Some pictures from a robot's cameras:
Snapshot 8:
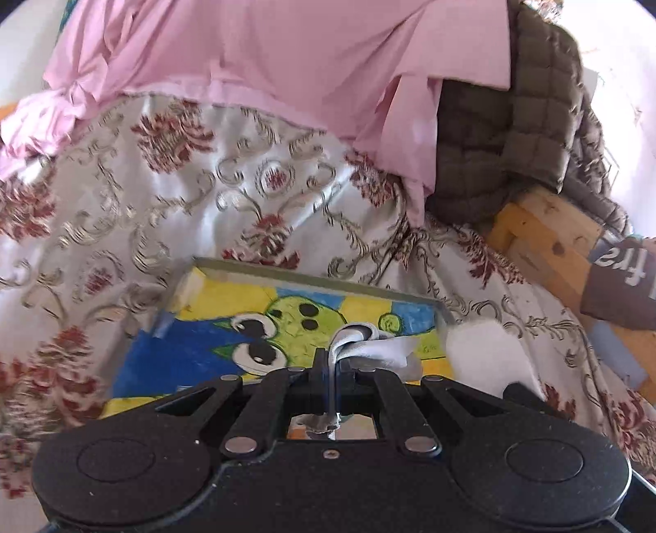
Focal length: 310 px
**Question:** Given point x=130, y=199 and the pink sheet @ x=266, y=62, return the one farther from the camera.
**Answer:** pink sheet @ x=266, y=62

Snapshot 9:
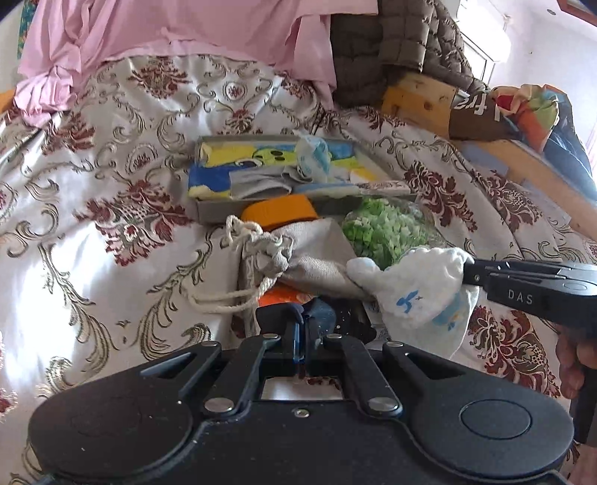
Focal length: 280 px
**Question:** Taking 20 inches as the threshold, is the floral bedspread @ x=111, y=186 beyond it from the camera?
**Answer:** no

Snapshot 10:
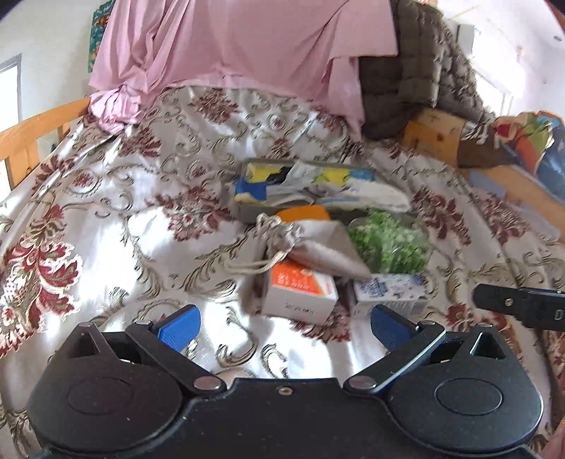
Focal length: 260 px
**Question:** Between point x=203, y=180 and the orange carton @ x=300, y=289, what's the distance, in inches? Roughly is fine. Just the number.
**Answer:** 15

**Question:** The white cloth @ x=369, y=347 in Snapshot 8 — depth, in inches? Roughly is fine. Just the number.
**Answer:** 6

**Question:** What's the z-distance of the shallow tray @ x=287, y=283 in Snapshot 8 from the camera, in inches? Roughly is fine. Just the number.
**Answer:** 16

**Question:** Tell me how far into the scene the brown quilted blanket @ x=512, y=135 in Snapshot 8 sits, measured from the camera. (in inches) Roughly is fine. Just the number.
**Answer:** 19

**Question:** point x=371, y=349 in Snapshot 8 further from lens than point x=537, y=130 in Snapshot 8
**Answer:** no

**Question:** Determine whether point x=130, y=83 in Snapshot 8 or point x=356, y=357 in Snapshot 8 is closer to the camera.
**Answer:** point x=356, y=357 in Snapshot 8

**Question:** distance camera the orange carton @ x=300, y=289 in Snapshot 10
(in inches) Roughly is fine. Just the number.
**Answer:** 11

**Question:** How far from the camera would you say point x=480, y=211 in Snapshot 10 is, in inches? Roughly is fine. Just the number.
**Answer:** 18

